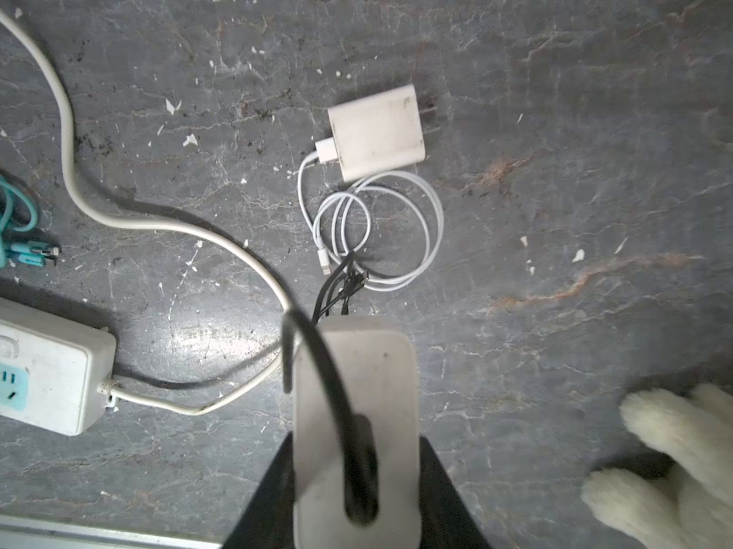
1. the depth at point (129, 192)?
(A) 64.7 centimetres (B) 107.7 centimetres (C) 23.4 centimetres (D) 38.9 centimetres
C
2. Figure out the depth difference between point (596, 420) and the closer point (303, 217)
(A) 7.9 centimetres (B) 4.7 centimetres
B
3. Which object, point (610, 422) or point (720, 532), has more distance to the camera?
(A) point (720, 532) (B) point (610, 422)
B
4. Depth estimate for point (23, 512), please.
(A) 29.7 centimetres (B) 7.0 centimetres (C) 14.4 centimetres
A
